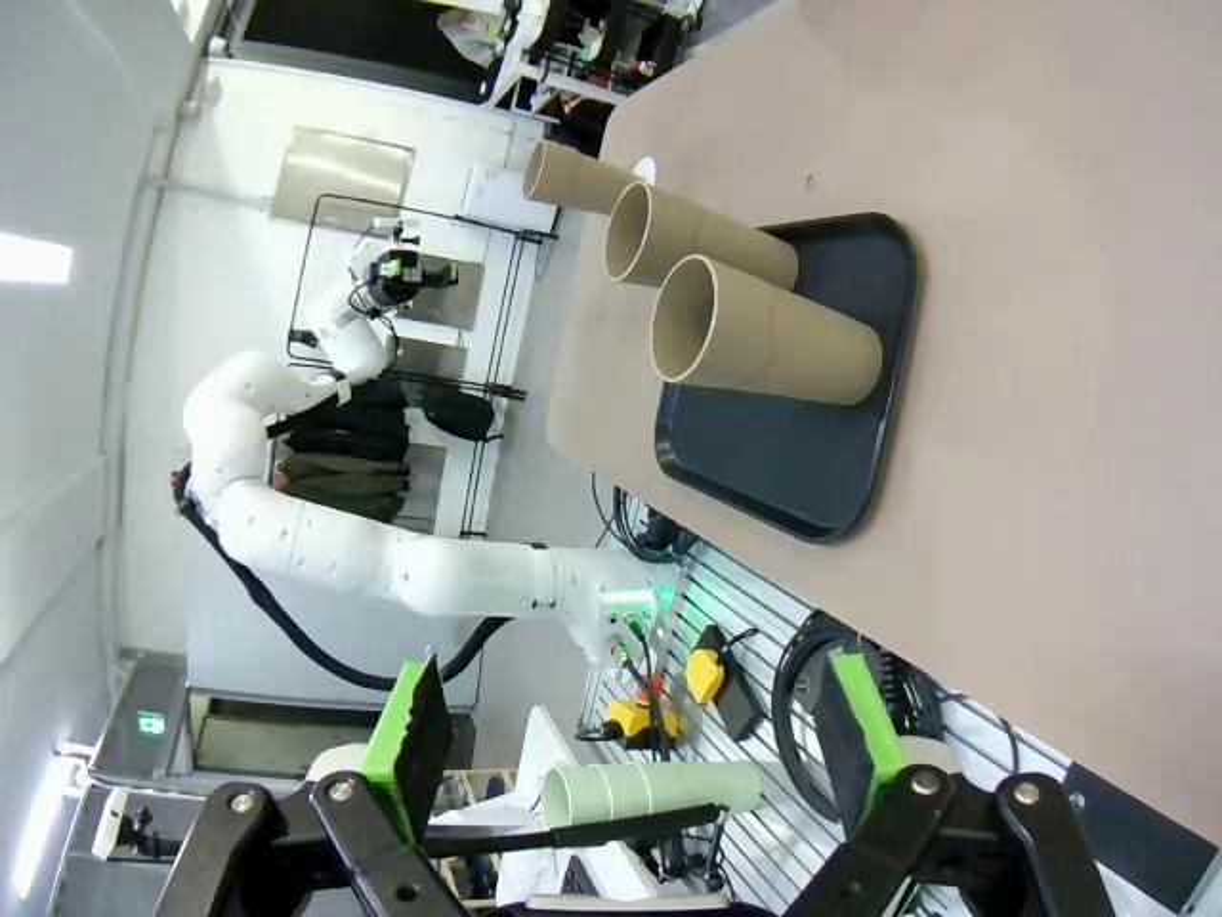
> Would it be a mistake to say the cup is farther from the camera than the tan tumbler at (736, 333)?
no
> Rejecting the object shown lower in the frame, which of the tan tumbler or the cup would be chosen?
the cup
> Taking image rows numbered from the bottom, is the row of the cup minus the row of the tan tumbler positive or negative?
positive
